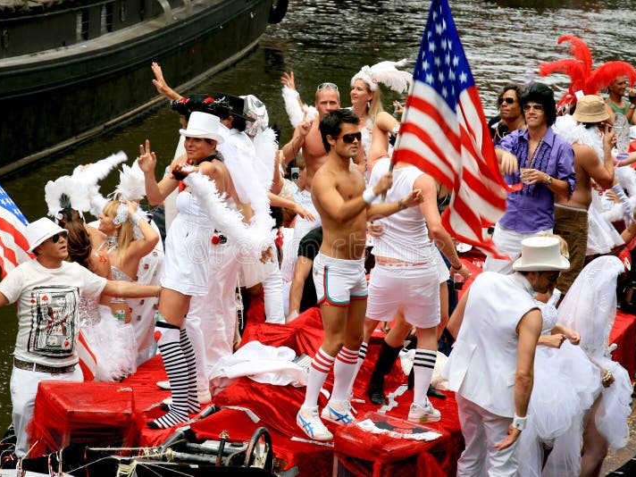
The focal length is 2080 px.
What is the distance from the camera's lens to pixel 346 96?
128ft

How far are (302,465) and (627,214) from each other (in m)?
5.61

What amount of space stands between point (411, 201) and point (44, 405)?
256 cm

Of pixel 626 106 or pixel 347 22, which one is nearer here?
pixel 626 106

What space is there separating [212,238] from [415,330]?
144cm

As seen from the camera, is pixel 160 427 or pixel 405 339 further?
pixel 405 339

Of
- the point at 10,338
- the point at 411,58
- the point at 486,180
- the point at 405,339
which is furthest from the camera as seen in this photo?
the point at 411,58

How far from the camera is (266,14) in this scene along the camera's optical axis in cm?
5035

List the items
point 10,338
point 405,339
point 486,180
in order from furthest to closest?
point 10,338 > point 405,339 > point 486,180

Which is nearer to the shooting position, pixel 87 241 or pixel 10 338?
pixel 87 241

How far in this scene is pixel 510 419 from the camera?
37.2 feet

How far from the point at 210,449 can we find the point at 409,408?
238cm

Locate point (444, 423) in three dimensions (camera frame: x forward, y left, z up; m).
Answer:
(12.74, -0.77, -1.13)

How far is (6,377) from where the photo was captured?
18.3 meters

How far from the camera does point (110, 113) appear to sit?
35695 millimetres

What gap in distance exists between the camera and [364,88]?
16640 millimetres

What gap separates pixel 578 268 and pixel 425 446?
3683 mm

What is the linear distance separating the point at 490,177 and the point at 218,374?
2.37 m

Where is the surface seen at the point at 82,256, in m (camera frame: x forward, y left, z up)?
(13.38, 1.51, -0.12)

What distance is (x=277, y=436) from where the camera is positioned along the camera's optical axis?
41.6 ft

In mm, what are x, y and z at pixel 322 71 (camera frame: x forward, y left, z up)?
(42906, -101, 3451)

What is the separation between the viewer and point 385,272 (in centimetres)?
1246

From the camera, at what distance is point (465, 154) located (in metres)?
12.5
